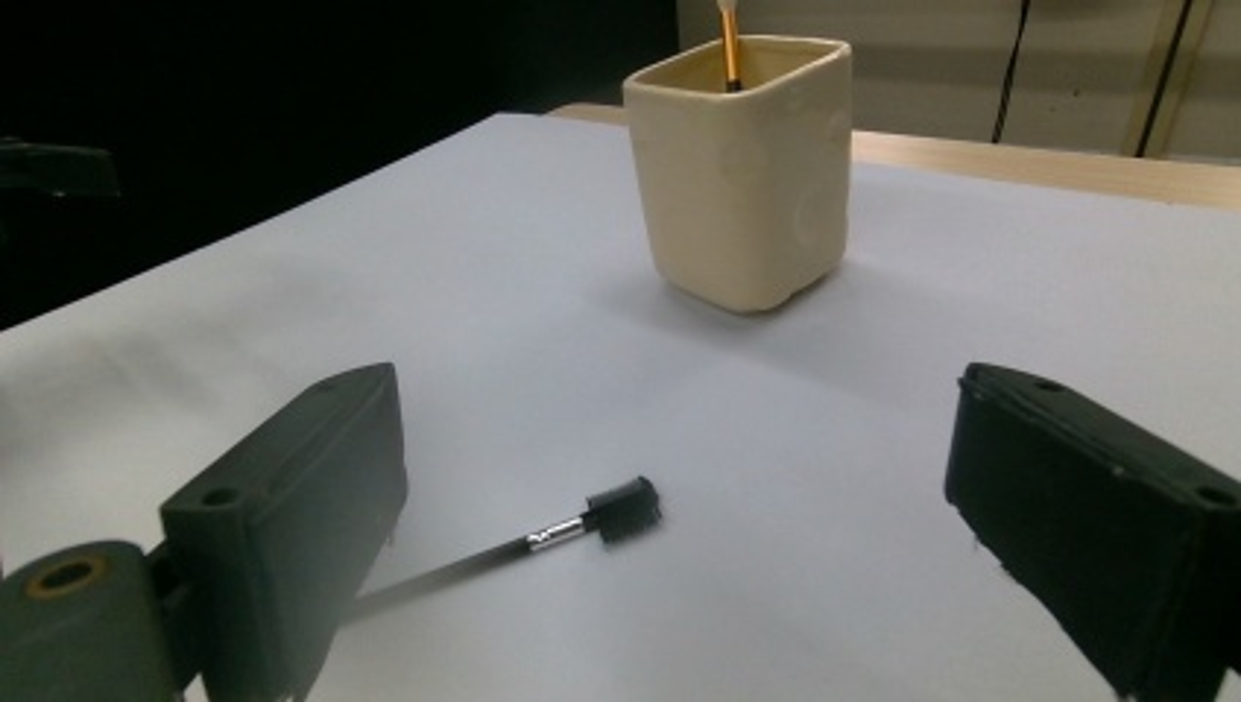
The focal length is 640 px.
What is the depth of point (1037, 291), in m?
0.29
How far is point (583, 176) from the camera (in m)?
0.50
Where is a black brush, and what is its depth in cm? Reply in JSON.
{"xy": [621, 513], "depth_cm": 23.1}
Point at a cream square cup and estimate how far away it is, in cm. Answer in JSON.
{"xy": [739, 153], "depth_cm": 25.7}
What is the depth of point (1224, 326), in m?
0.25
